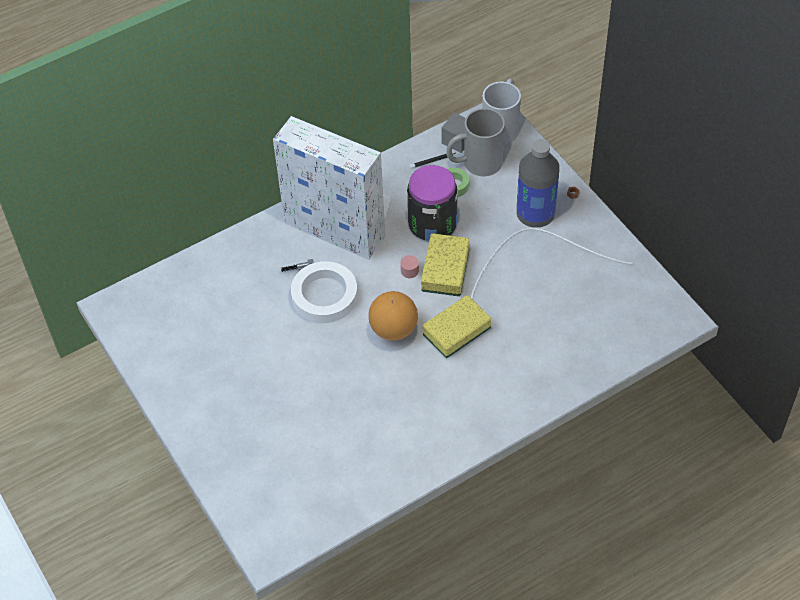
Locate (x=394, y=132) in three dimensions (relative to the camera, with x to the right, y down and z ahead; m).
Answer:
(-0.012, -0.369, 3.293)

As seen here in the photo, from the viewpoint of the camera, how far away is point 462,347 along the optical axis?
2465 millimetres

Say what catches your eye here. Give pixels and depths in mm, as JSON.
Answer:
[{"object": "sponge", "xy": [456, 326], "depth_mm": 2457}]

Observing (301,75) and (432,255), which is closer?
(432,255)

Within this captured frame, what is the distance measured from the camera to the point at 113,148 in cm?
283.8

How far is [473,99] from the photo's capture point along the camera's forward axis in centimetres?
361.1

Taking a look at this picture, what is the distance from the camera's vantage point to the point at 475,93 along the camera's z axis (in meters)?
3.622

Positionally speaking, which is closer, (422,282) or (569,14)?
(422,282)

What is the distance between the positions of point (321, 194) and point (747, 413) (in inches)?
43.69

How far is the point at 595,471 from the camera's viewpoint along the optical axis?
3018mm

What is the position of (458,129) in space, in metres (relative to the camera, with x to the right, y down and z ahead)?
(0.105, -0.306, 2.687)

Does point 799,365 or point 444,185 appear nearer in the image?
point 444,185

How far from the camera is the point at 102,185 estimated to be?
2.894 m

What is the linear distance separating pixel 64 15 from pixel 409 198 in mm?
1644

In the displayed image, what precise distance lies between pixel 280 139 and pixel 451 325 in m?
0.413

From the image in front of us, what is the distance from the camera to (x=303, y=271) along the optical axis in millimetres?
2536

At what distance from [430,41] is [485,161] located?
1.156 meters

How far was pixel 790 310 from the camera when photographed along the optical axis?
2750 mm
